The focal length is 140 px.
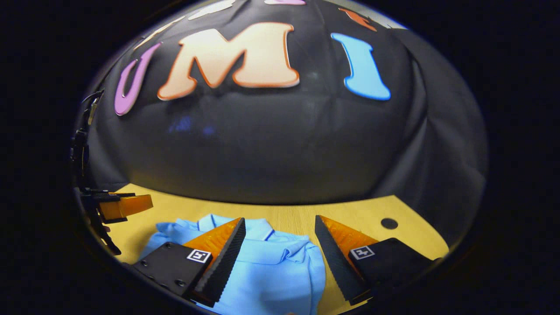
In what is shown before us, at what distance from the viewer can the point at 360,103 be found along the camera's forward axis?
0.30m

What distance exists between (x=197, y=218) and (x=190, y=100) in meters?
0.32

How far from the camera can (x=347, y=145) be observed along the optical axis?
1.067 feet

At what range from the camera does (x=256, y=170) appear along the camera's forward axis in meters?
0.32

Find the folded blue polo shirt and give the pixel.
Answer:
(263, 271)

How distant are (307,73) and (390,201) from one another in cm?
47.4

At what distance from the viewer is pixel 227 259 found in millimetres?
70

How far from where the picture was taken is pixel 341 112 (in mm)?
299

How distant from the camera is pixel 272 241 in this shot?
0.23m

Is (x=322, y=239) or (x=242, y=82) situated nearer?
(x=322, y=239)

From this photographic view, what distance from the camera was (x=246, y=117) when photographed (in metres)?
0.28

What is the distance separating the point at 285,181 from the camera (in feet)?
1.11

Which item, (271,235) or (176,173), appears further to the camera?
(176,173)

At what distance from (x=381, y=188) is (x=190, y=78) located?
711 mm

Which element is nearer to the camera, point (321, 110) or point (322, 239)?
point (322, 239)

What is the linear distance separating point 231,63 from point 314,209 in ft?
1.50

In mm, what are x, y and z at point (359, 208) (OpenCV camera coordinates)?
(214, 145, 317)

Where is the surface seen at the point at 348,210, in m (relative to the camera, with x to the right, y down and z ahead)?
(0.176, 0.146, 0.315)
